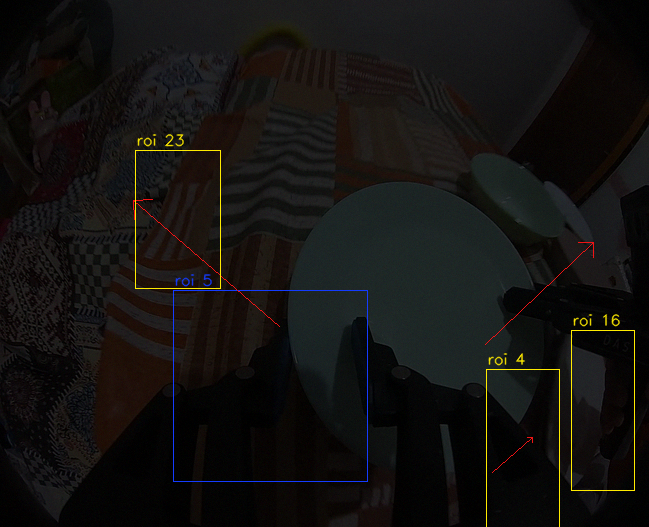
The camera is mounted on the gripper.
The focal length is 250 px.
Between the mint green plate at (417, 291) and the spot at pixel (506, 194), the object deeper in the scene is the spot at pixel (506, 194).
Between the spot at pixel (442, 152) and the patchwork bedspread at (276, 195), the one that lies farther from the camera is the spot at pixel (442, 152).
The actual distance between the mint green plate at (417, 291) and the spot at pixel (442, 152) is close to 266 mm.
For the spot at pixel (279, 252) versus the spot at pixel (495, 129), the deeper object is the spot at pixel (495, 129).
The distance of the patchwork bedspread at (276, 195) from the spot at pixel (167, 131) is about 267 mm.
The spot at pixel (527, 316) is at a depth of 126 mm.
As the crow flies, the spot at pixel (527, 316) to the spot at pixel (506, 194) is 221 mm.
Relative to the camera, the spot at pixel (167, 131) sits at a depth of 292 mm.
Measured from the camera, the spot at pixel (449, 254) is 158 mm away.
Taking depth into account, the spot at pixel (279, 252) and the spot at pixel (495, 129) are 2382 mm apart.
